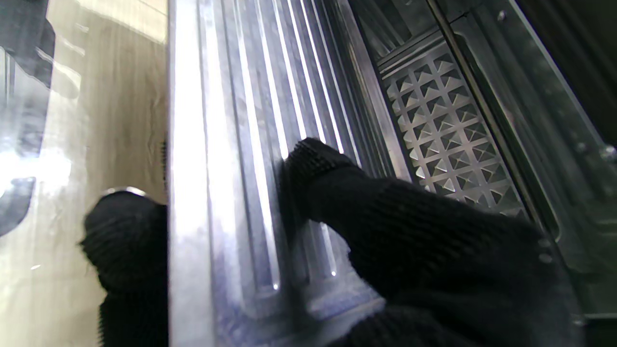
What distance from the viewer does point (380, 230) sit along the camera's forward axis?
0.205ft

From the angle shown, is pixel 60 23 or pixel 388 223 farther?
pixel 60 23

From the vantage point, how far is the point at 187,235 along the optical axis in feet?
0.216

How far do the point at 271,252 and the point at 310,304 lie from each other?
23mm

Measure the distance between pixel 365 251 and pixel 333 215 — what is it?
0.015 m

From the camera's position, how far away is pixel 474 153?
0.797 ft

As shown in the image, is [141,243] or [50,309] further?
[50,309]

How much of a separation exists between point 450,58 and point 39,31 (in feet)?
1.027

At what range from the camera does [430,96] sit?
0.896ft

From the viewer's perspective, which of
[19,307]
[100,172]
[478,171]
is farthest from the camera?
[478,171]

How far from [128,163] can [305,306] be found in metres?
0.119

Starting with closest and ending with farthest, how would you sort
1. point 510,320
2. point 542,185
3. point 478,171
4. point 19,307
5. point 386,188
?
point 510,320 < point 386,188 < point 19,307 < point 542,185 < point 478,171

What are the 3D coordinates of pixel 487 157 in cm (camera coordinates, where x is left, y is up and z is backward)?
(-17.1, 1.3, -23.5)

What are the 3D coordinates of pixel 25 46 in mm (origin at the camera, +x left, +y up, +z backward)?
(131, 60, -123)

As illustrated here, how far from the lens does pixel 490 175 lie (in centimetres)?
23.3

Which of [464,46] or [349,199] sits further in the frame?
[464,46]

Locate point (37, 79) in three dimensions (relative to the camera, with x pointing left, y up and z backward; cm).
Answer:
(12.4, 4.4, -12.3)

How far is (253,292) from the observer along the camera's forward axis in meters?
0.076

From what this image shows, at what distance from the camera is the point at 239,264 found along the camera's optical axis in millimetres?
76

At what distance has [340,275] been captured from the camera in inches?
4.20

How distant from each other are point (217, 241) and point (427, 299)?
0.052 m

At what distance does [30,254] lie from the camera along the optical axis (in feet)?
0.335
